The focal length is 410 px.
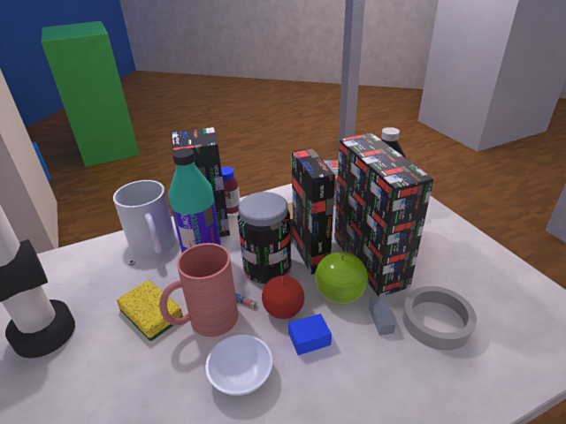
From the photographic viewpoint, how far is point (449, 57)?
2417 mm

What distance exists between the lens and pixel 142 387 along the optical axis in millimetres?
522

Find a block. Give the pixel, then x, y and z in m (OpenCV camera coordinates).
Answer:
(381,316), at (0.139, 0.148, 0.577)

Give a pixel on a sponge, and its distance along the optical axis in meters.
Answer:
(148, 309), 0.595 meters

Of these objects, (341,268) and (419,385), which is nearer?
(419,385)

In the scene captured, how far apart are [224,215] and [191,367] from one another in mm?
280

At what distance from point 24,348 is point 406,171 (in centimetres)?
56.3

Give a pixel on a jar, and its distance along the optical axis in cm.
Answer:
(264,236), 59.9 cm

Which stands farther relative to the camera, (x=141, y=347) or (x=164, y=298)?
(x=141, y=347)

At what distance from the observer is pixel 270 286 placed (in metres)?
0.58

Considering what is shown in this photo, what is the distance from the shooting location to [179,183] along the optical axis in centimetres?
59.5

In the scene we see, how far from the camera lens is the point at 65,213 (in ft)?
6.67

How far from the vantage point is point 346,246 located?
2.320 ft

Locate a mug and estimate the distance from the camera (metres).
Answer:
(206, 291), 0.530 metres

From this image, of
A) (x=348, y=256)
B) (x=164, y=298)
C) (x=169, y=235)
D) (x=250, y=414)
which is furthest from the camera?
(x=169, y=235)

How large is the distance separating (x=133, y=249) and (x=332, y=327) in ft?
1.23

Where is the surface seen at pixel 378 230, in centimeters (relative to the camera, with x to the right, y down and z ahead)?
(13.6, 2.7, 58.6)

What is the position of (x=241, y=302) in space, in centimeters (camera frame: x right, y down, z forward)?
(-6.3, 13.9, 62.6)

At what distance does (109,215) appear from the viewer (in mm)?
2010

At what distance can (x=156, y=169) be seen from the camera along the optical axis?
7.789 feet

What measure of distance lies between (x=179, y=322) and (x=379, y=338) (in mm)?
280
